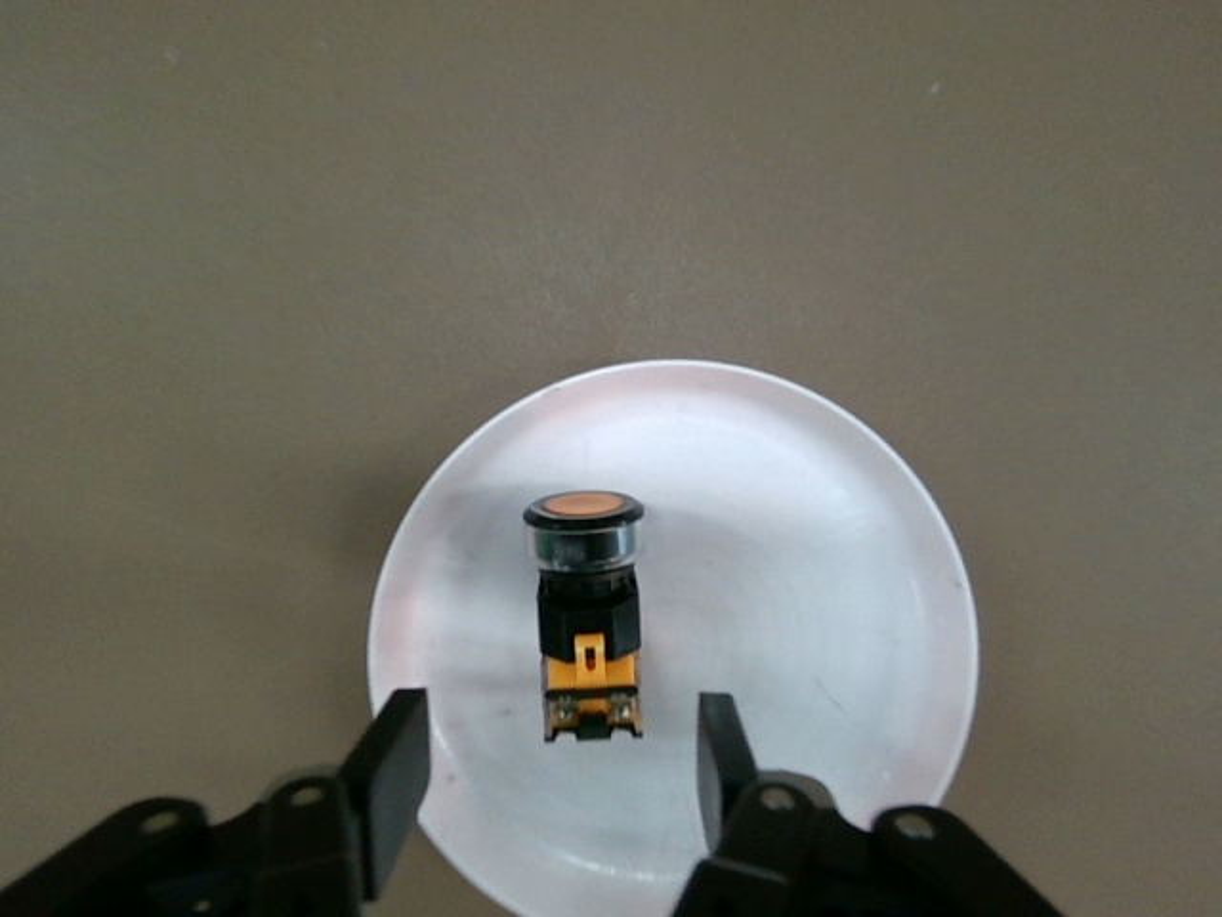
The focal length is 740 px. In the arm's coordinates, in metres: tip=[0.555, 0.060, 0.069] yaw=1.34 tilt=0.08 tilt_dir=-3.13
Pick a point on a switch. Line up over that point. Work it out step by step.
Switch: at (587, 610)
Spot straight below the gripper: (578, 670)
Gap right in the image ≈ 0.003 m
Gap up in the image ≈ 0.017 m
Image right, in the arm's axes = (cos(yaw), sin(yaw)) = (cos(1.34), sin(1.34)) = (0.229, 0.973)
Image up, in the arm's axes = (-sin(yaw), cos(yaw)) = (-0.973, 0.229)
Move = gap right × image right + gap up × image up = 0.003 × (0.229, 0.973) + 0.017 × (-0.973, 0.229) = (-0.016, 0.007) m
Target = tip + move = (0.555, 0.060) + (-0.016, 0.007) = (0.539, 0.067) m
Length of the move = √((-0.016)² + 0.007²) = 0.017 m
Lined up before moving (within 0.02 m)? 0.017 < 0.02, so yes
